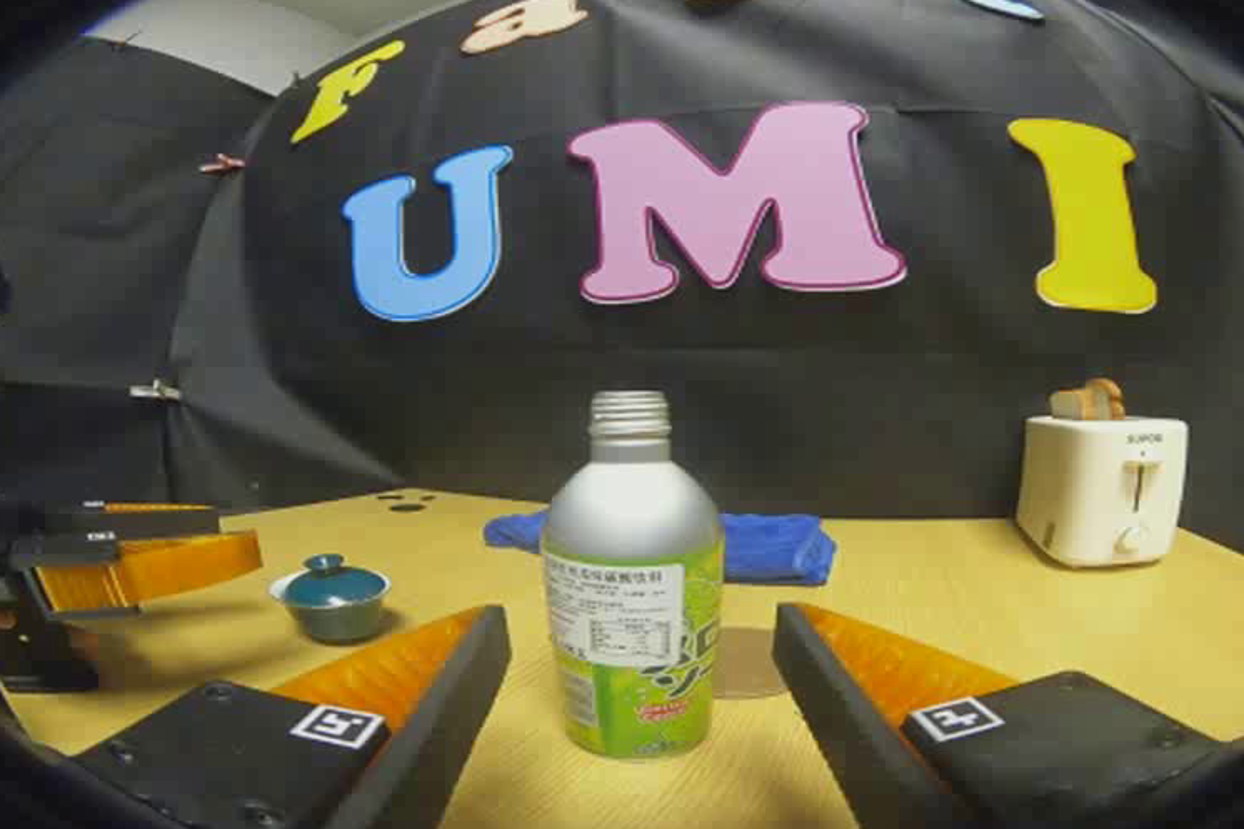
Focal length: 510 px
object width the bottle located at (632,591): 6.8 cm
